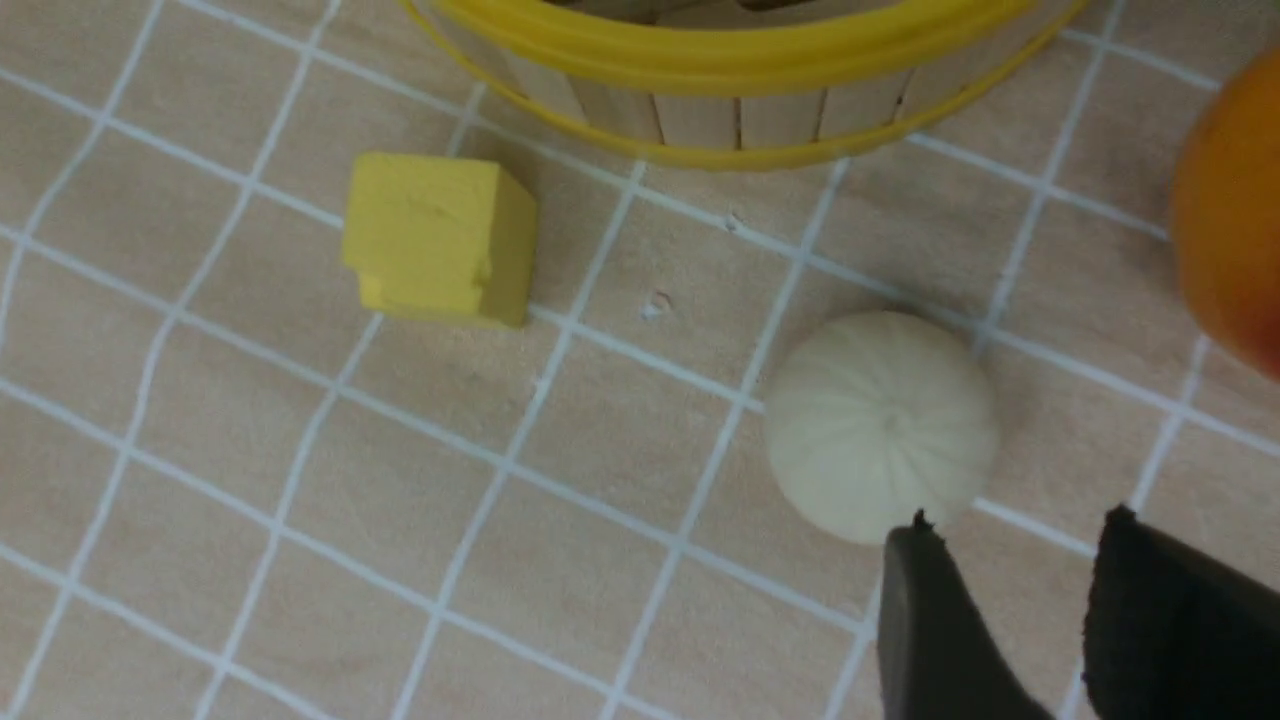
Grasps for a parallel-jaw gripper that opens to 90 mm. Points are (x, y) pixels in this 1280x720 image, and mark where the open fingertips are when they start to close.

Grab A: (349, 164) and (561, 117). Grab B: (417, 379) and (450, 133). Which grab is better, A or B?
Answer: B

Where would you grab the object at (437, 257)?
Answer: [[451, 143], [457, 374]]

